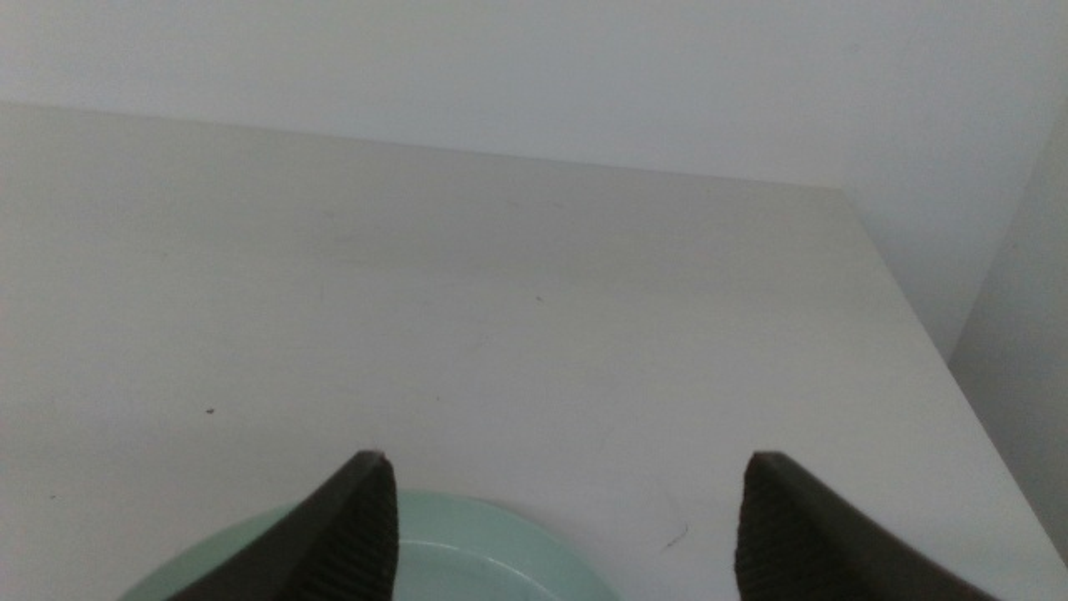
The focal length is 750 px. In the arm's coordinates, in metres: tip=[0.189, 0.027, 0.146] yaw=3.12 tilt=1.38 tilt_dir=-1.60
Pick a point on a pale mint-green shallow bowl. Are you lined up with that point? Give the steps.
Pale mint-green shallow bowl: pixel (479, 556)
Going straight down, the gripper lands: below the picture
Offset right in the picture: about -0.019 m
Offset up in the picture: about 0.104 m
Picture right, in the arm's axes = (cos(yaw), sin(yaw)) = (cos(3.12), sin(3.12)) = (-1.000, 0.022)
Picture up, in the arm's axes = (-sin(yaw), cos(yaw)) = (-0.022, -1.000)
Move = offset right * picture right + offset up * picture up = -0.019 * (-1.000, 0.022) + 0.104 * (-0.022, -1.000) = (0.017, -0.104) m
New position = tip + move = (0.189, 0.027) + (0.017, -0.104) = (0.206, -0.077) m
Distance to move = sqrt(0.017^2 + (-0.104)^2) = 0.105 m
Lined up (within 0.02 m)? 0.105 >= 0.02, so no
